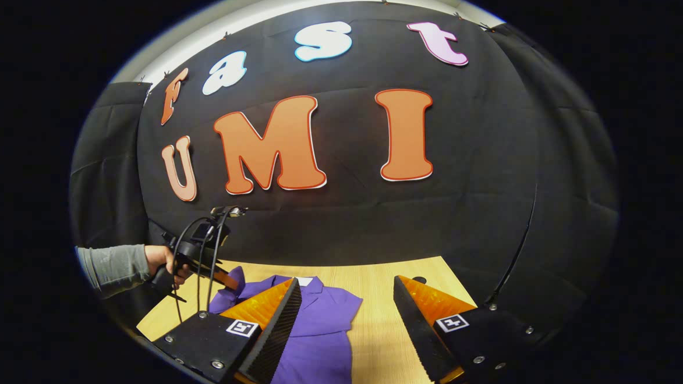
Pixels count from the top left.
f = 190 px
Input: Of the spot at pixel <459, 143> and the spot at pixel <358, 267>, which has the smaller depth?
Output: The spot at pixel <459, 143>
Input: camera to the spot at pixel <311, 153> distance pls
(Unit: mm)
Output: 512 mm
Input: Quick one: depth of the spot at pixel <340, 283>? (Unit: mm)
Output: 594 mm
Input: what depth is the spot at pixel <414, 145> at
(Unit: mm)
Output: 487 mm
